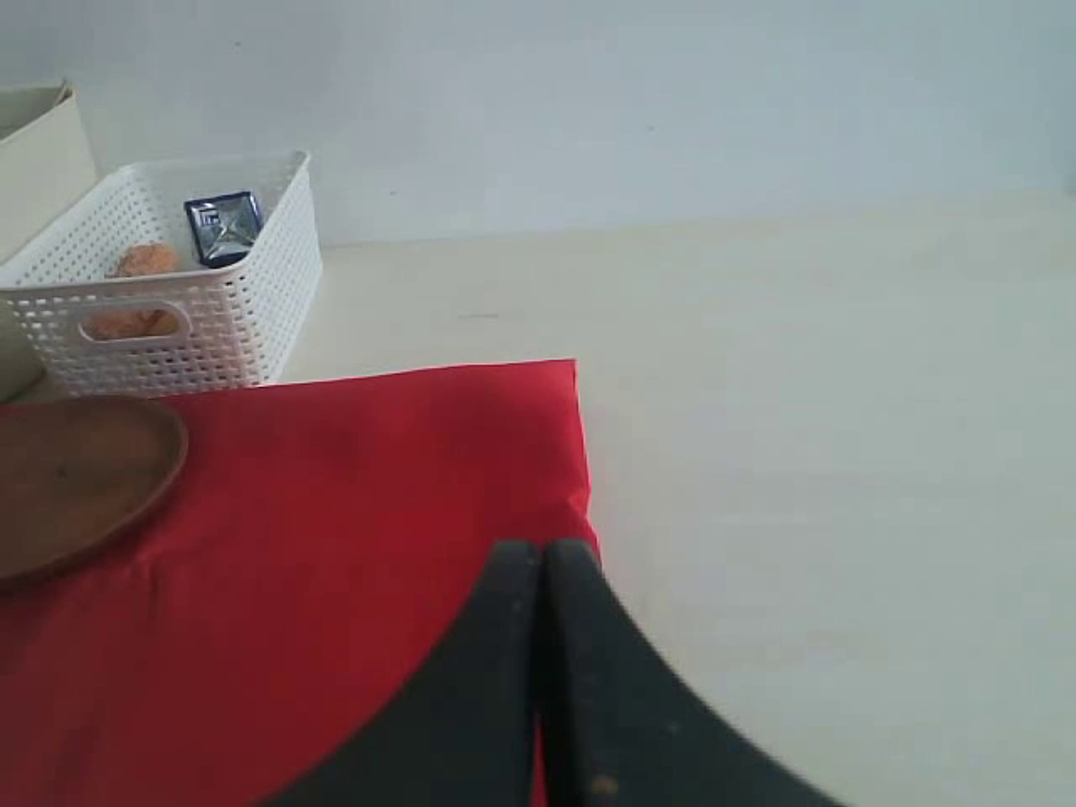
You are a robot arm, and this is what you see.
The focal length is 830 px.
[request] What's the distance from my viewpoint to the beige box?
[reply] 55.5 cm
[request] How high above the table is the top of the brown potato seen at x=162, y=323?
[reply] 5.7 cm
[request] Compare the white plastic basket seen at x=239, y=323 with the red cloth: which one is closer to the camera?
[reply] the red cloth
